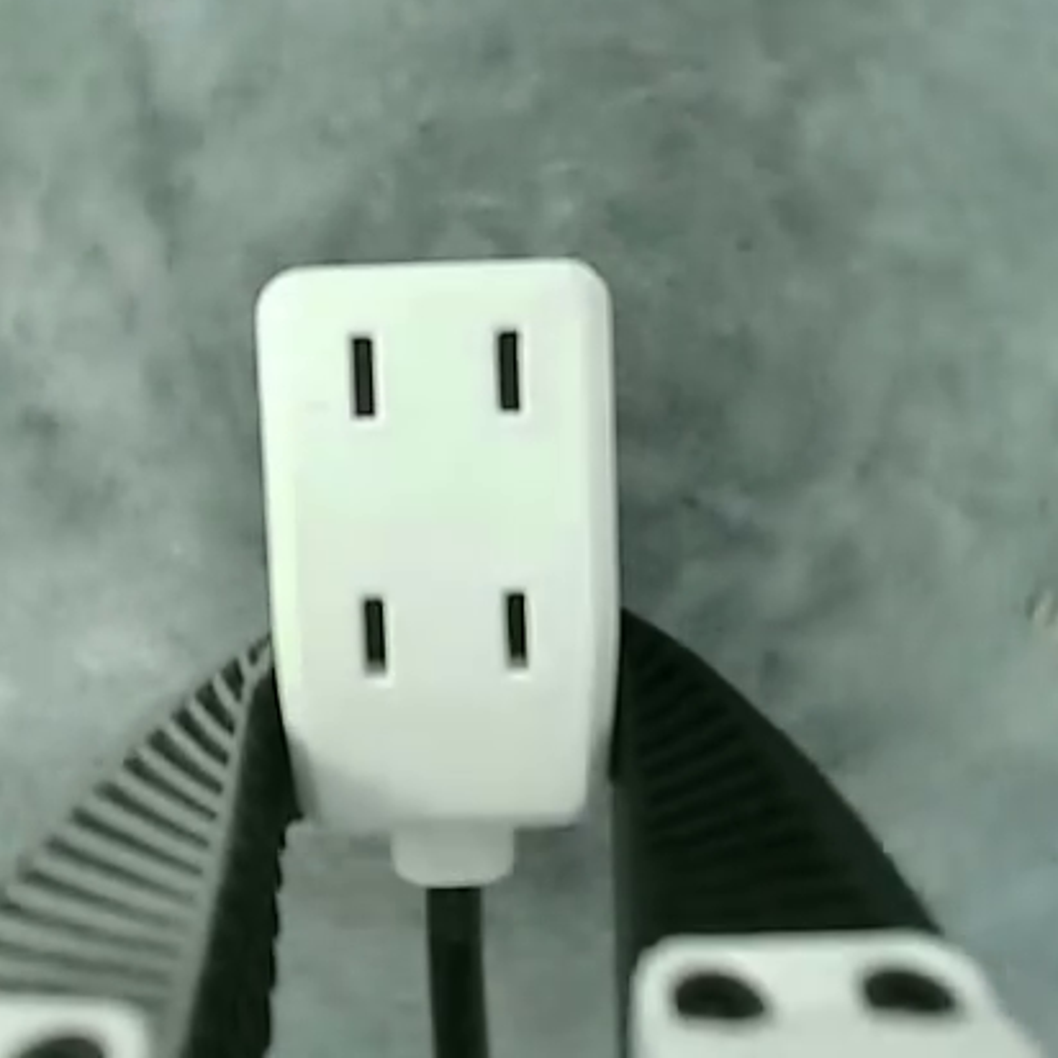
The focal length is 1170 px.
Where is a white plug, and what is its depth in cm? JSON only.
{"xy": [435, 391], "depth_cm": 9.8}
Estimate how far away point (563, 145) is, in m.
0.110
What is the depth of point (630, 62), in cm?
10.9
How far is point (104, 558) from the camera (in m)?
0.114
